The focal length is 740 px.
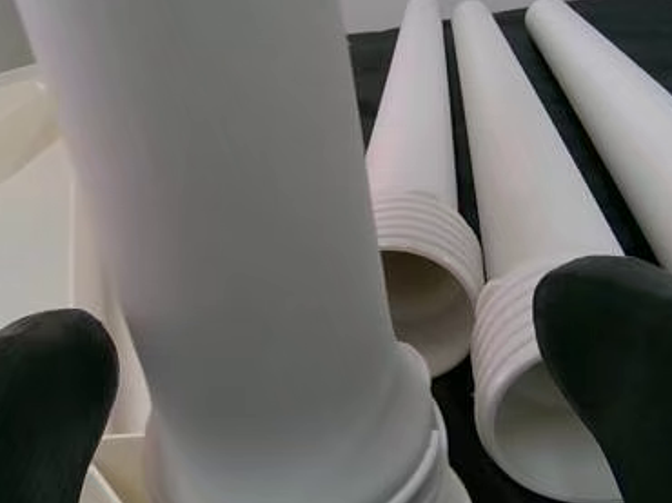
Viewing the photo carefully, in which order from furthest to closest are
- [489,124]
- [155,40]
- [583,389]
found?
[489,124]
[583,389]
[155,40]

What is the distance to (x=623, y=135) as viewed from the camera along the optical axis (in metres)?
0.29

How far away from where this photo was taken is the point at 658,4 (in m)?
0.54

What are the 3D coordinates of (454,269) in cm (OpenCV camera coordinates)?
(3.1, 0.5, 20.0)

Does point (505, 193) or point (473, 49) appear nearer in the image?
point (505, 193)

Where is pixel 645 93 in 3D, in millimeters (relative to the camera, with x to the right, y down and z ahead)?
(126, -64, 312)

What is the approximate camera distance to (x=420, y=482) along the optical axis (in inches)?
4.00

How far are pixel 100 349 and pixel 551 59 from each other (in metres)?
0.40

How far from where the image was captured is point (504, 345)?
0.540 feet

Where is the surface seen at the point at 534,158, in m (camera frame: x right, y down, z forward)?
(0.068, -0.032, 0.262)

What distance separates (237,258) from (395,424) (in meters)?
0.04

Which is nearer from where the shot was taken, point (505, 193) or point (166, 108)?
point (166, 108)

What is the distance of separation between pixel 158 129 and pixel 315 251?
0.02 metres

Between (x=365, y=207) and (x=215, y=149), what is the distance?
2.3 cm

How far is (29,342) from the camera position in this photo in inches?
3.13

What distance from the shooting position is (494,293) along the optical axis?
185 millimetres

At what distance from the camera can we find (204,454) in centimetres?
9.7

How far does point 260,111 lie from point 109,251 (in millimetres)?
26

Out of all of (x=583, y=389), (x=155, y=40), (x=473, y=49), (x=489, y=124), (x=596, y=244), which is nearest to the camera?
(x=155, y=40)

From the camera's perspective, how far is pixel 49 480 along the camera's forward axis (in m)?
0.07

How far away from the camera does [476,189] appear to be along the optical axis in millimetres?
274

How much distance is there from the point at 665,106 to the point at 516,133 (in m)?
0.06

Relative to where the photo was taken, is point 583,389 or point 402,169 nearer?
point 583,389
